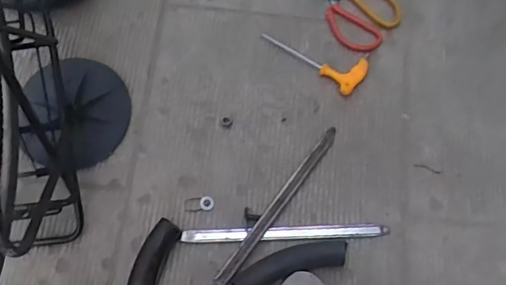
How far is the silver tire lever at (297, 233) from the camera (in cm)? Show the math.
Edge pixels: (181, 237), (389, 229)
Physical size parallel to the image plane: about 28.7 cm
Size in the image = sqrt((389 - 181)^2 + (237 - 229)^2) = 208 px
Focal length: about 480 px
Depth = focal length * physical size / size in the image = 480 * 28.7 / 208 = 66.2 cm
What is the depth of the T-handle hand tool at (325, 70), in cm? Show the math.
Edge pixels: (261, 35), (368, 58)
Physical size parallel to the image plane: about 17.1 cm
Size in the image = sqrt((368 - 261)^2 + (58 - 35)^2) = 109 px
Depth = focal length * physical size / size in the image = 480 * 17.1 / 109 = 75.3 cm
